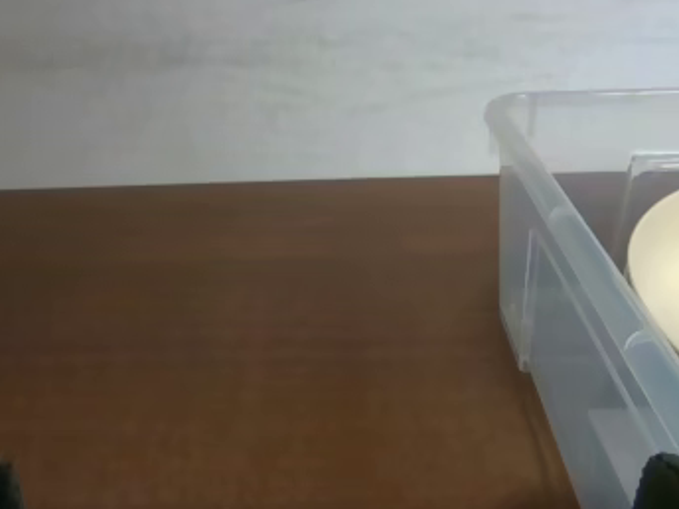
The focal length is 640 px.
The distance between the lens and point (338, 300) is 446 mm.
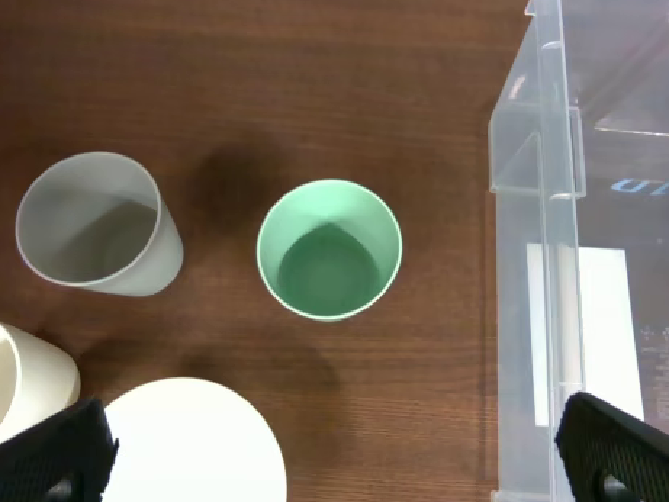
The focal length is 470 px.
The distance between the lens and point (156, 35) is 394 mm.
